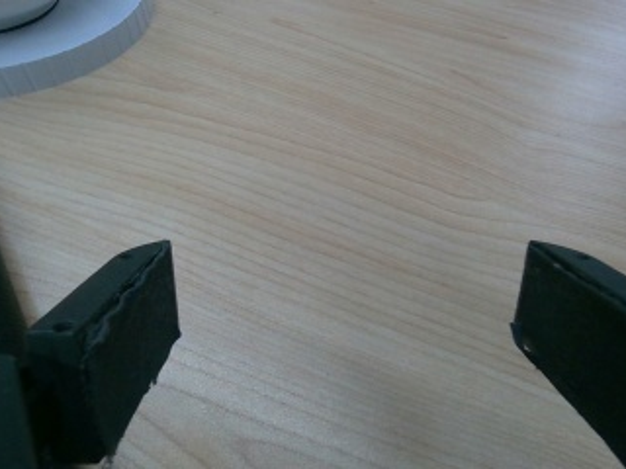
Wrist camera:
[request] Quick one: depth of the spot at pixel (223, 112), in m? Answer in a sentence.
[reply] The camera is separated from the spot at pixel (223, 112) by 0.209 metres.
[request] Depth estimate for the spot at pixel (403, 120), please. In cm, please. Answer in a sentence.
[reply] Measured from the camera, the spot at pixel (403, 120) is 21.6 centimetres away.
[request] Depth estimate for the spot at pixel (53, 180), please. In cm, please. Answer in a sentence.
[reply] The distance from the camera to the spot at pixel (53, 180) is 17.6 centimetres.
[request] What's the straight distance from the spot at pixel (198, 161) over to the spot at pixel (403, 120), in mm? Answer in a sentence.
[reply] The distance of the spot at pixel (198, 161) from the spot at pixel (403, 120) is about 104 millimetres.
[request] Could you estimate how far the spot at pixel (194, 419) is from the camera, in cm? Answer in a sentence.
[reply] The distance between the lens and the spot at pixel (194, 419) is 12.5 centimetres.
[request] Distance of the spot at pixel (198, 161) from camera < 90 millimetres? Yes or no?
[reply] no
